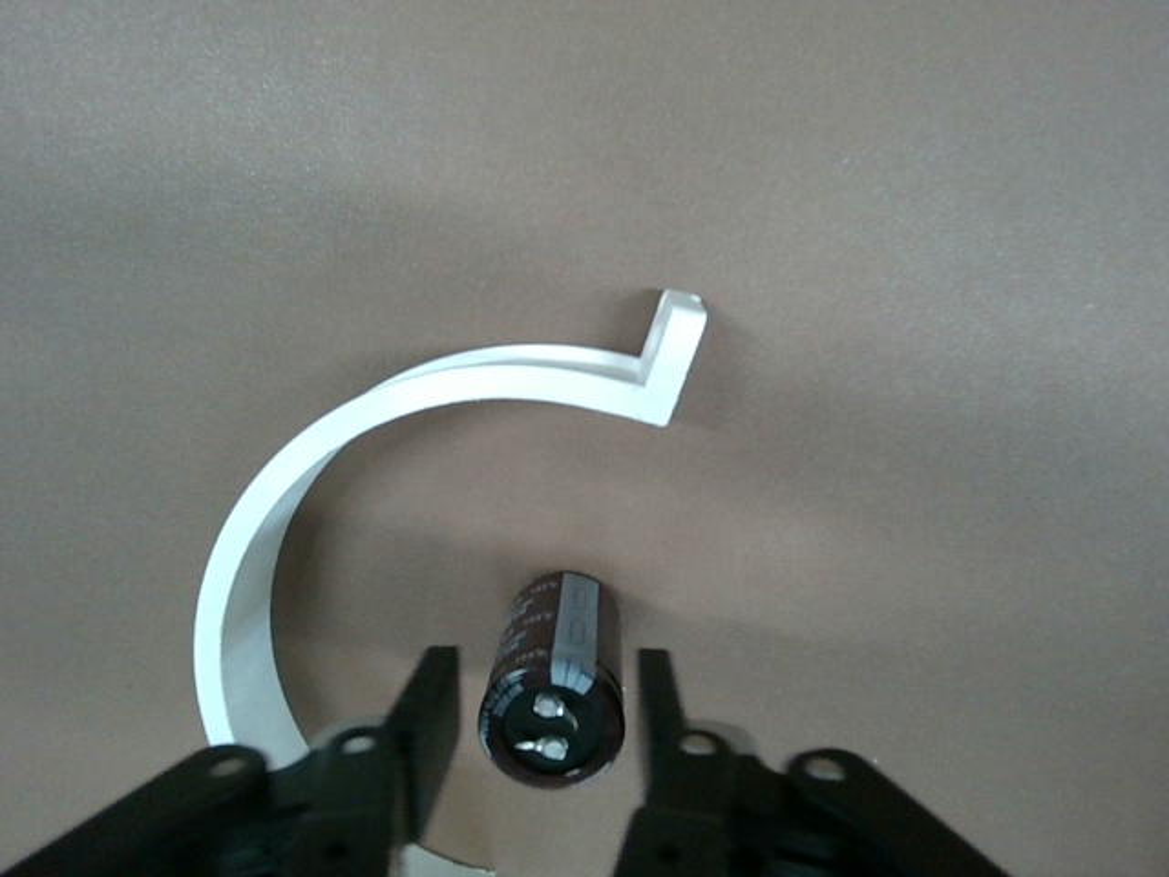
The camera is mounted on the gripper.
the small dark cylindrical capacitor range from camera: 138 millimetres
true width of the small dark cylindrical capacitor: 26 millimetres
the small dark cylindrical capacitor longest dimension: 50 millimetres
